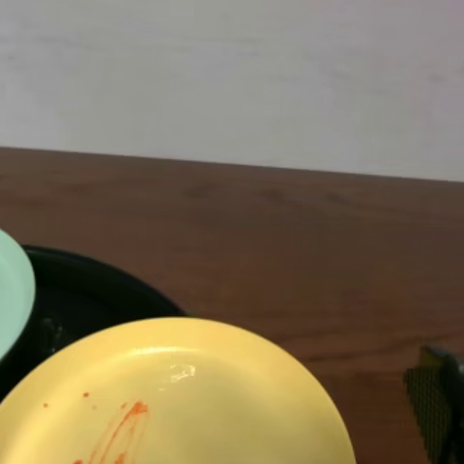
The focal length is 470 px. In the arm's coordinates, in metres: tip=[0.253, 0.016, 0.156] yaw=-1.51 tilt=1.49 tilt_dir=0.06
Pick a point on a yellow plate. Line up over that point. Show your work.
Yellow plate: pixel (171, 412)
Going straight down, the gripper lands: below the image
Offset right in the image ≈ 0.010 m
Offset up in the image ≈ 0.113 m
Image right, in the arm's axes = (cos(yaw), sin(yaw)) = (cos(-1.51), sin(-1.51)) = (0.061, -0.998)
Image up, in the arm's axes = (-sin(yaw), cos(yaw)) = (0.998, 0.061)
Move = offset right * image right + offset up * image up = 0.010 * (0.061, -0.998) + 0.113 * (0.998, 0.061) = (0.113, -0.003) m
Goal = tip + move = (0.253, 0.016) + (0.113, -0.003) = (0.366, 0.013) m
Distance to move = sqrt(0.113^2 + (-0.003)^2) = 0.113 m
Already lined up (within 0.02 m)? 0.113 >= 0.02, so no
